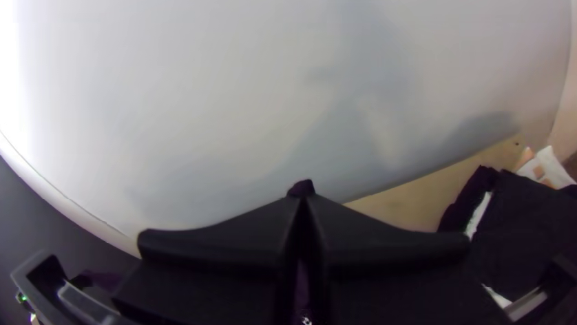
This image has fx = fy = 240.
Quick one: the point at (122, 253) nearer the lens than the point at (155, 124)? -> No.
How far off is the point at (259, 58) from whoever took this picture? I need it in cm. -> 30.8 cm.
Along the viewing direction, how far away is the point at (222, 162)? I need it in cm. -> 48.9 cm.
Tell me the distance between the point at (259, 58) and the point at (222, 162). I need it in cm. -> 25.3 cm.
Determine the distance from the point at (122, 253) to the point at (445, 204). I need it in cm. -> 196.3 cm.
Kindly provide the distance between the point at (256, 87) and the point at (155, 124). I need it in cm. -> 22.5 cm.
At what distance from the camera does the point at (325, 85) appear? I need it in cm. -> 34.1 cm.
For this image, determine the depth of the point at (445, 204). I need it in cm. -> 36.8 cm.
